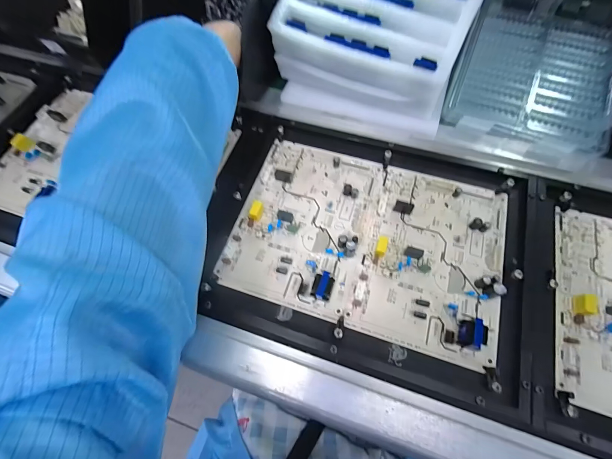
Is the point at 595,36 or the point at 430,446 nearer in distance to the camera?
the point at 430,446

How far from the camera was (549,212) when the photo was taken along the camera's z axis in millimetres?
336

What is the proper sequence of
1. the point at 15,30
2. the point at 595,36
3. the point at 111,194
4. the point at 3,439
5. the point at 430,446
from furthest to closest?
the point at 15,30 → the point at 595,36 → the point at 430,446 → the point at 111,194 → the point at 3,439

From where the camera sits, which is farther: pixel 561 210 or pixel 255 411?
pixel 255 411

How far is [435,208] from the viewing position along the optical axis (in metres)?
0.346

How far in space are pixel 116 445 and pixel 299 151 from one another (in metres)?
0.328

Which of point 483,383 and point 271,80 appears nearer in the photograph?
point 483,383

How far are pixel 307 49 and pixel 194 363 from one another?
35.1 cm

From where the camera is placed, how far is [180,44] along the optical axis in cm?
25.3

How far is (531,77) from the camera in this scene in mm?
364

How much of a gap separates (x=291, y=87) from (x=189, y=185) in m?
0.236

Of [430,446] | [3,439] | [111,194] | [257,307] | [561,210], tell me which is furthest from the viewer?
[561,210]

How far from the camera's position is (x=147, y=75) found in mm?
231

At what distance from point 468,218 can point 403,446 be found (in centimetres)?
23.7

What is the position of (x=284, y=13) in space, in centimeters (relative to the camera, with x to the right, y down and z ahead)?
(-2.5, -24.7, 34.3)

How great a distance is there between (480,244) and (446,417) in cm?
17.5

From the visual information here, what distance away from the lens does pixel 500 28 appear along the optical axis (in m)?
0.387

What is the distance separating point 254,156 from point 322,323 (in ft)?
0.729

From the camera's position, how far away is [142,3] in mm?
346

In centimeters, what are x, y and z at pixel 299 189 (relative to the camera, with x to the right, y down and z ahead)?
(-0.8, -4.8, 36.4)

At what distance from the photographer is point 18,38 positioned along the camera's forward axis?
428 millimetres

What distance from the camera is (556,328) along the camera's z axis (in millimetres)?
287

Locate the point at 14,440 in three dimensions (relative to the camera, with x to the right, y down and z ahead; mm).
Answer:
(-123, 89, 126)
